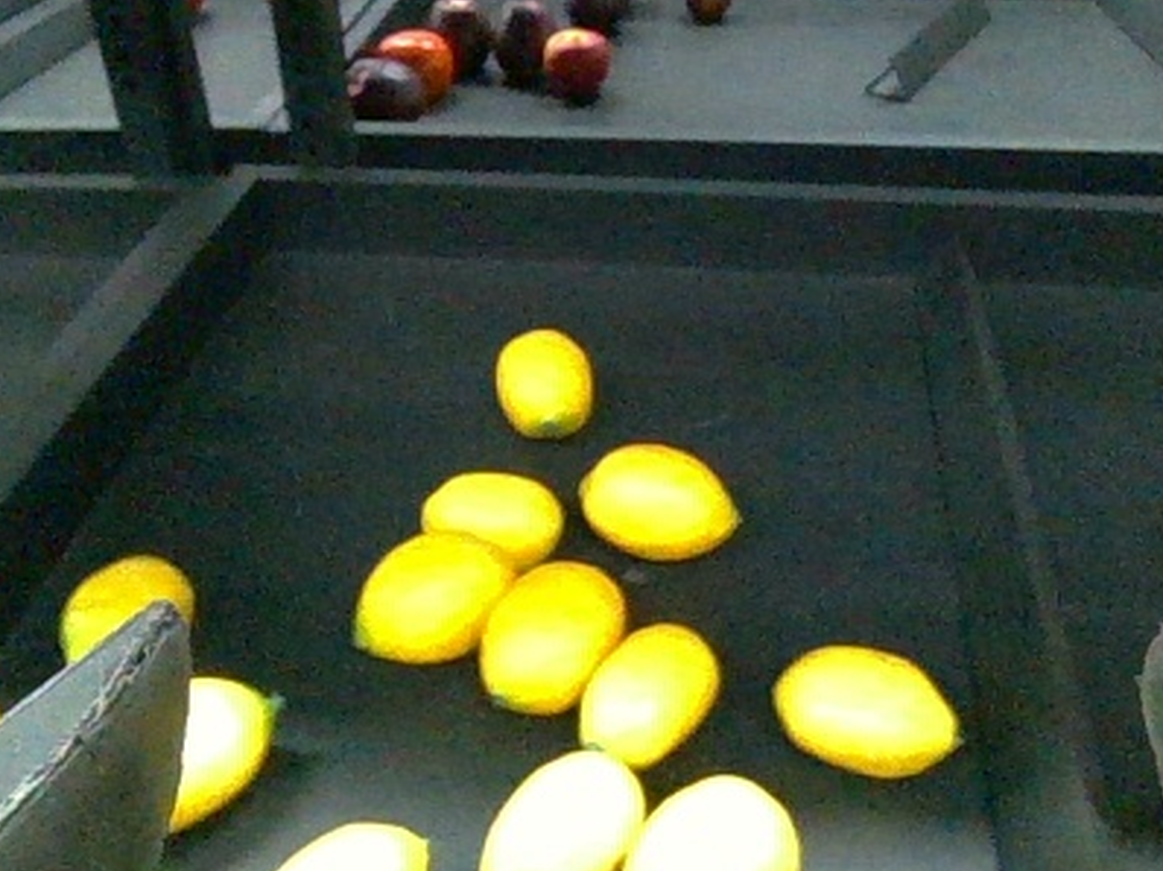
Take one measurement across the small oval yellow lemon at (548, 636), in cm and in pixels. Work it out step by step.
Physical size ≈ 6.1 cm
Edges: (500, 602), (596, 670)
Apparent size = √((596 - 500)² + (670 - 602)²) = 118 px
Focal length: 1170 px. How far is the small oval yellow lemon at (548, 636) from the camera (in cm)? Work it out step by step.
Distance from the camera = focal length × physical size / apparent size = 1170 × 6.1 / 118 = 60.5 cm
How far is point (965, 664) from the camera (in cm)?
61.5
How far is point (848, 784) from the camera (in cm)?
55.5
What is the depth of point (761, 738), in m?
0.58
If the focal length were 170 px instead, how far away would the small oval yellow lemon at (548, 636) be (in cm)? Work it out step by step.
Distance from the camera = focal length × physical size / apparent size = 170 × 6.1 / 118 = 8.8 cm
